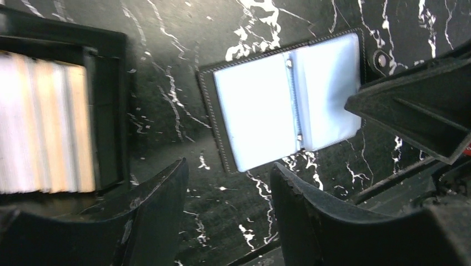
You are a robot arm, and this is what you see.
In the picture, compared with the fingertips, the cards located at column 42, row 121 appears higher.
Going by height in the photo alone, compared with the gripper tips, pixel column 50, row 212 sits lower.
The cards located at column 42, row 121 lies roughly 0.114 m from the fingertips.
